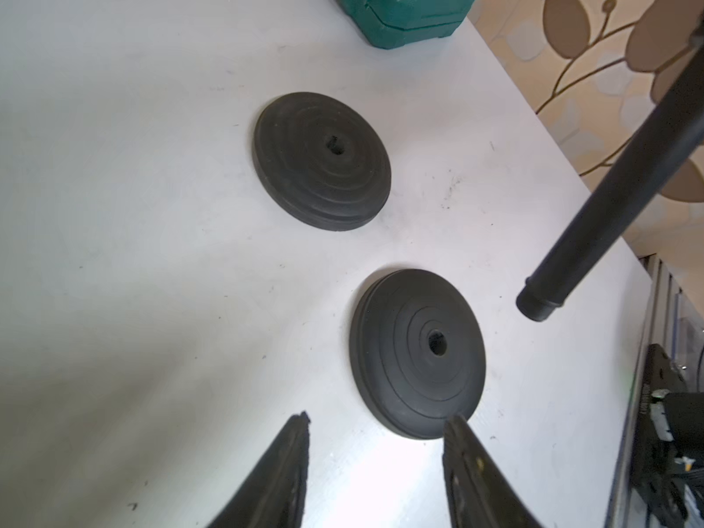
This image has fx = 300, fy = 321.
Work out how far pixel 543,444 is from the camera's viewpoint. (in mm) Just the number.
238
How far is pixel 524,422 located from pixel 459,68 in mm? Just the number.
407
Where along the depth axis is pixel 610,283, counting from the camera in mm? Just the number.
373
